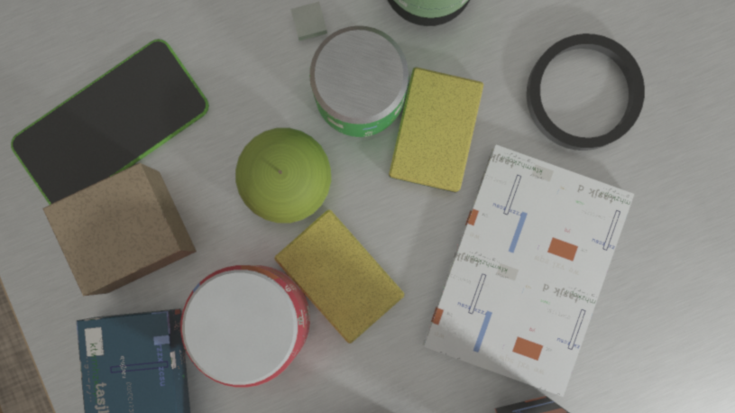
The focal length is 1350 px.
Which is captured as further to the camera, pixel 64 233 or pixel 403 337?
pixel 403 337

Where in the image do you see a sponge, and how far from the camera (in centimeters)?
(436, 130), 108.6 centimeters

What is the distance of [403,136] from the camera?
1.08m

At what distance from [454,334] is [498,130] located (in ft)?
0.57

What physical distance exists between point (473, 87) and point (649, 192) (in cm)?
17.1

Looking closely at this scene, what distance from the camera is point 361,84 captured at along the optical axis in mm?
1002

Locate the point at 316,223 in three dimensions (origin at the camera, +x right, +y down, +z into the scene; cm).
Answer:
(-4.1, 1.3, 107.7)

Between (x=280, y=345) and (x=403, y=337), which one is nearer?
(x=280, y=345)

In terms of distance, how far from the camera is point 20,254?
1.11m

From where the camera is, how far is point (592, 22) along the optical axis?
3.660 ft

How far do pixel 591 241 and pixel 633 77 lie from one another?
0.452 ft

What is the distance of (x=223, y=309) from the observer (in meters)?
0.95

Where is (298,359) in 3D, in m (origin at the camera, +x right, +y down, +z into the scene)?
(-0.057, 0.125, 1.103)

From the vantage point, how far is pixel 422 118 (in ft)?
3.56

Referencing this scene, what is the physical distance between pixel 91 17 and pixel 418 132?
0.29m

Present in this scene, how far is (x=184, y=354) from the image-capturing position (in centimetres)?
109.8

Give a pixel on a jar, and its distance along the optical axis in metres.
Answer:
[244, 325], 0.954 metres

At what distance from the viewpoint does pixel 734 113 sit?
1112 millimetres

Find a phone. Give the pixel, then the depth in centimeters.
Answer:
(110, 123), 110.3 centimeters
